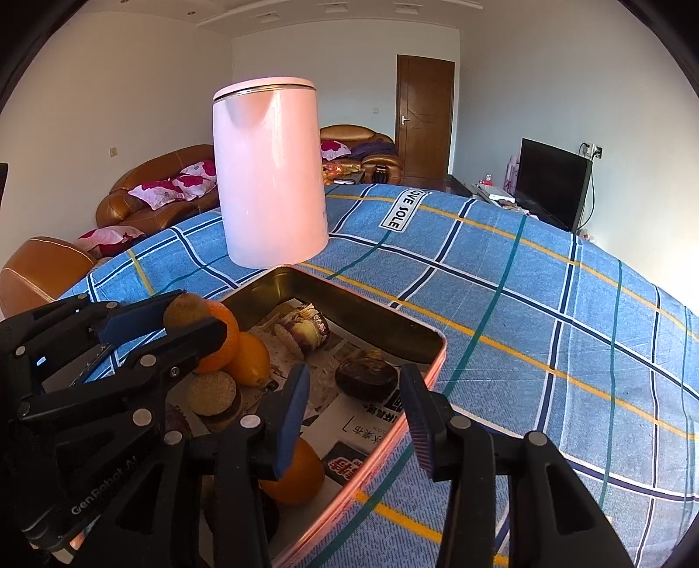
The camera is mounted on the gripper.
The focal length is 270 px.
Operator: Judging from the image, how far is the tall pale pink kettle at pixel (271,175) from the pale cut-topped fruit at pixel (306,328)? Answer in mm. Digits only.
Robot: 169
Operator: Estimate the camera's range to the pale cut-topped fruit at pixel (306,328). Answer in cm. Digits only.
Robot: 18.1
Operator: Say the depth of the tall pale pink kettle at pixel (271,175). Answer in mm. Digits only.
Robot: 246
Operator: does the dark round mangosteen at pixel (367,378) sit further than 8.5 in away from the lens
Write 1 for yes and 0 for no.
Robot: 0
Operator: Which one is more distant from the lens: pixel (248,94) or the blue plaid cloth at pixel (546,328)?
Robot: blue plaid cloth at pixel (546,328)
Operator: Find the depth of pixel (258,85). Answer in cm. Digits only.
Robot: 18.3
